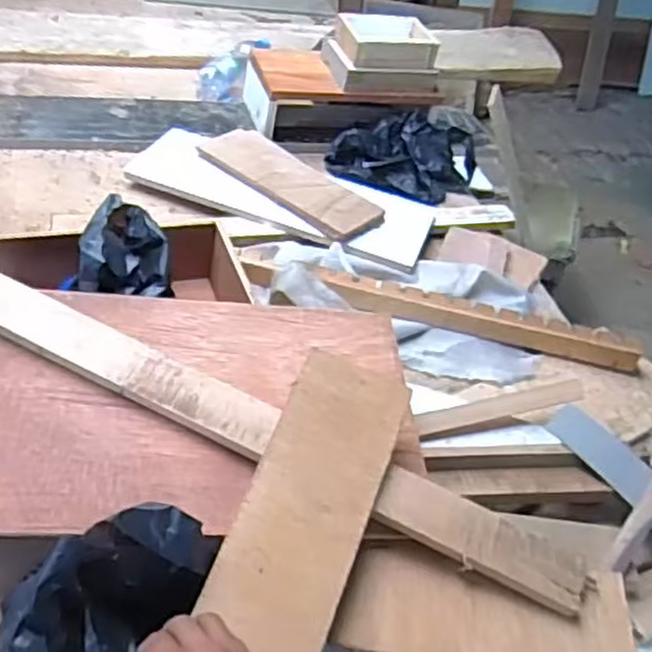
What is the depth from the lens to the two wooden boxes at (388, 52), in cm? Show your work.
Edge pixels: (321, 50), (438, 50)
Physical span across the line of sight ~ 22.8 cm
Span in the image = 438 - 321 = 117 px
Focal length ~ 730 px
Depth = focal length * physical span / span in the image = 730 * 22.8 / 117 = 142.3 cm
